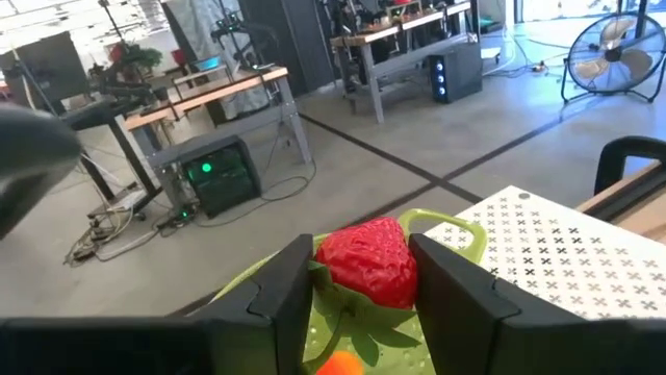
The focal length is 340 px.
<question>Determine whether the red strawberry at (364, 253) is narrower than 5 cm. Yes or no?</question>
<answer>Yes.</answer>
<question>Estimate the distance between the camera and the red strawberry at (364, 253). Reply in plain English.</question>
<answer>9.3 cm.</answer>
